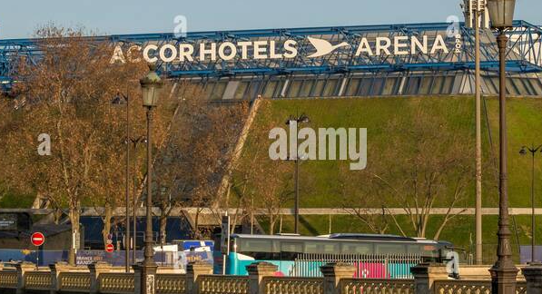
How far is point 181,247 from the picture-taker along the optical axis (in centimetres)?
7097

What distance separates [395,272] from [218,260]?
14.3 meters

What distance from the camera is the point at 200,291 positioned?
3973 centimetres

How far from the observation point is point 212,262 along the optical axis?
67498 millimetres

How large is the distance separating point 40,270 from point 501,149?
29.1 m

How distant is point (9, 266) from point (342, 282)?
26840 mm

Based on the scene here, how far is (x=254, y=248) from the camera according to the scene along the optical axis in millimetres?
63505

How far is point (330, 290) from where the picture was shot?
33.4 metres

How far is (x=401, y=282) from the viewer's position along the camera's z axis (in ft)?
103

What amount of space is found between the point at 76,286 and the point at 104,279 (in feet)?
6.52

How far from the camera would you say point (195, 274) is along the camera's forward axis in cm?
4007

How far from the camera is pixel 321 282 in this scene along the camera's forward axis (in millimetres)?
34524

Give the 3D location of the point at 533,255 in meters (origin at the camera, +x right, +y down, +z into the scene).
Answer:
(15.52, 6.41, 73.36)

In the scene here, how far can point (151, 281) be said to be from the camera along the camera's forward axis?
36173mm

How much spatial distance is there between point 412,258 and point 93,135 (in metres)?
26.8

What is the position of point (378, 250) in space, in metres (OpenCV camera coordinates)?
(5.42, 5.25, 62.99)

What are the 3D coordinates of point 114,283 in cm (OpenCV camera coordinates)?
(-549, 481, 4414)
